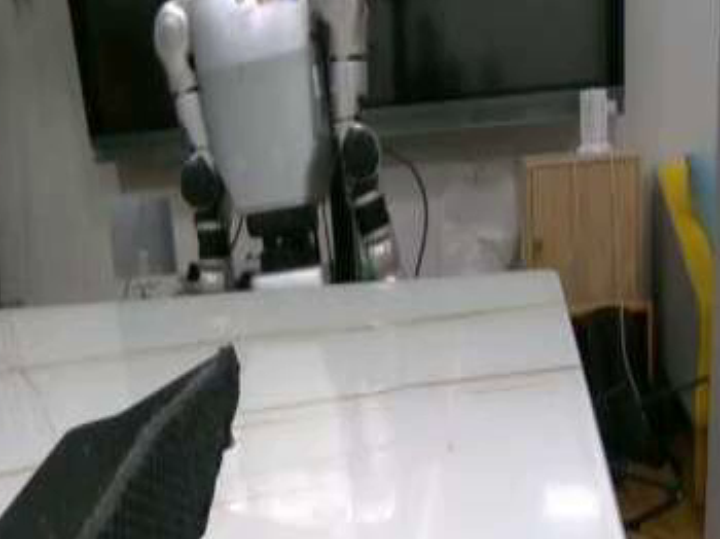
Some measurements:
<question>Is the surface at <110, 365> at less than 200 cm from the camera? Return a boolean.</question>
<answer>true</answer>
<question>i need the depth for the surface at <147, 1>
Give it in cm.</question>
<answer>251.2 cm</answer>
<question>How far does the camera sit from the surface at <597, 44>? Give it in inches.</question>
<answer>86.9 in</answer>
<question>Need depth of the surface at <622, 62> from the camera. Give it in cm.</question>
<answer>219.7 cm</answer>
